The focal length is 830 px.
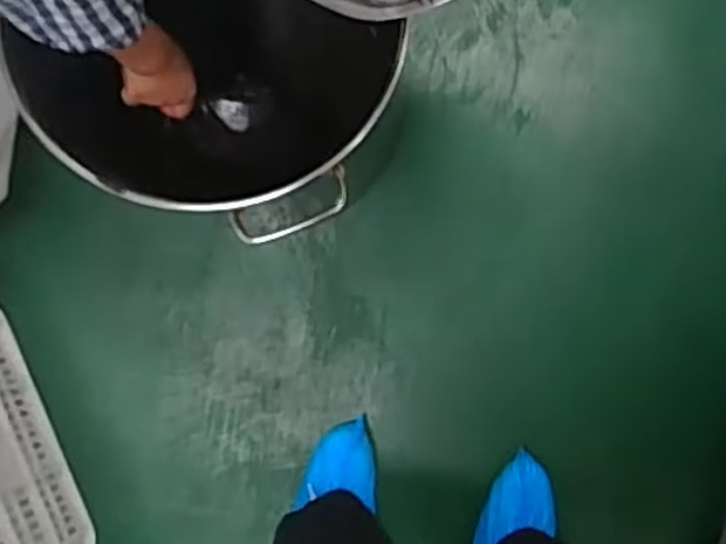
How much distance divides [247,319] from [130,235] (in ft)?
0.66

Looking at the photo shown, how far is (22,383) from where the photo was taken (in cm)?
124.6

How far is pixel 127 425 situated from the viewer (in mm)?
1243

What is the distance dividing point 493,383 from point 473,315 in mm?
115

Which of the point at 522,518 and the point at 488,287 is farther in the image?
the point at 488,287

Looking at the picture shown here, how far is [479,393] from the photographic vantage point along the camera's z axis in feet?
4.26

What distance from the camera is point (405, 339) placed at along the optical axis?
4.097ft

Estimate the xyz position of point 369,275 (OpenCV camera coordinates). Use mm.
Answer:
(13, 4, 1237)

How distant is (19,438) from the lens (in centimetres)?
118.6

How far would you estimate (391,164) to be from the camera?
1226 mm

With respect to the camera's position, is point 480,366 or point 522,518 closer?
point 522,518

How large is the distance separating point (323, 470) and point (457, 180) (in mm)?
463

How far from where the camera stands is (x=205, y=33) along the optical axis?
45.12 inches

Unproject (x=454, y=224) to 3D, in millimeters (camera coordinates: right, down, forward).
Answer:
(142, -74, 1259)

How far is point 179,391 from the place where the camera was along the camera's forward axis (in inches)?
49.06

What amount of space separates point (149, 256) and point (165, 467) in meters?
0.30

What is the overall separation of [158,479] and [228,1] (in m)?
0.67

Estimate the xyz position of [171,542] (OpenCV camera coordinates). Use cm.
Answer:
(-25.7, 36.9, 120.7)

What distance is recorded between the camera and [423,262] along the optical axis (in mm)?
1252

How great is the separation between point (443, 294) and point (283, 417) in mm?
293
